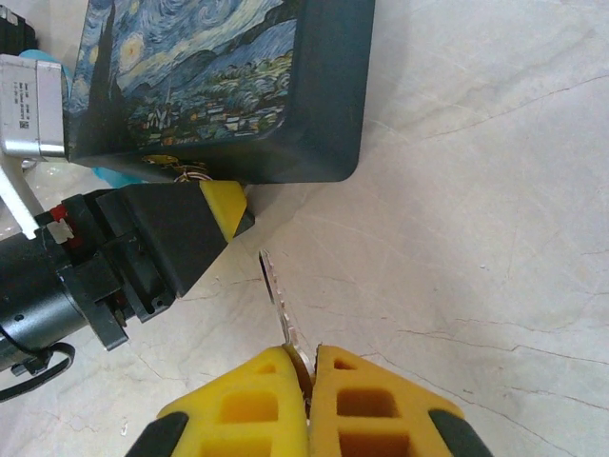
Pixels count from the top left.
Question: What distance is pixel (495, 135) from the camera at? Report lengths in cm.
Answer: about 17.3 cm

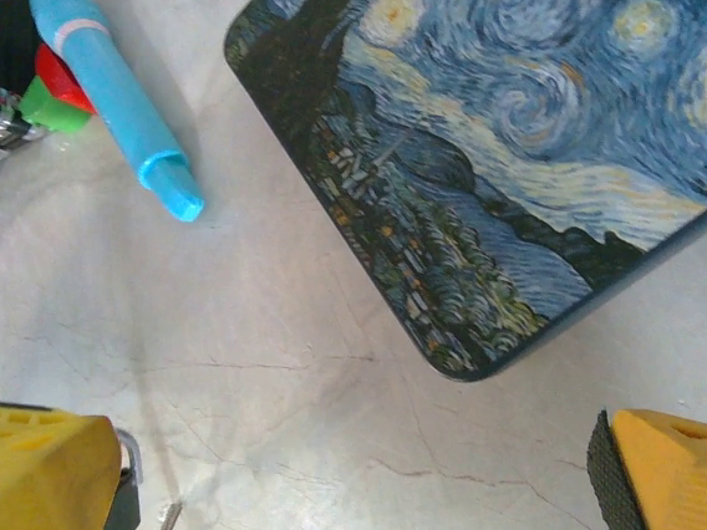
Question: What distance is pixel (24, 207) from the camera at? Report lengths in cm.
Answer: about 39.2 cm

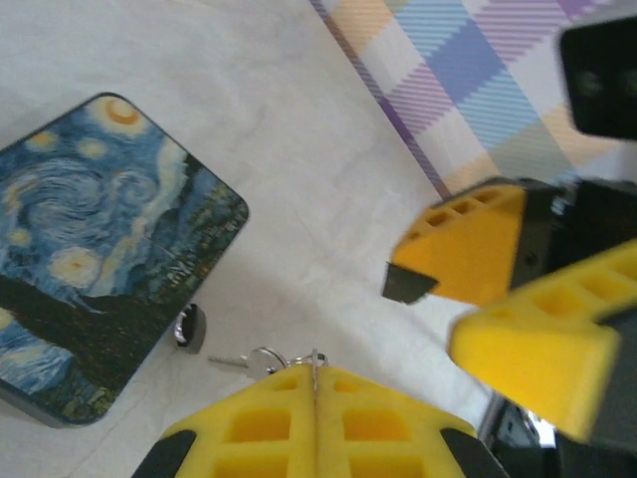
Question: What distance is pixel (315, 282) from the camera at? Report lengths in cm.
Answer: about 39.9 cm

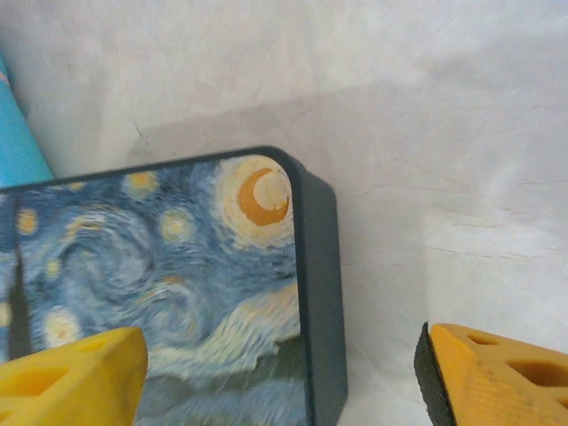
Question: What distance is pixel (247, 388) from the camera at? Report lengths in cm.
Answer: about 12.1 cm

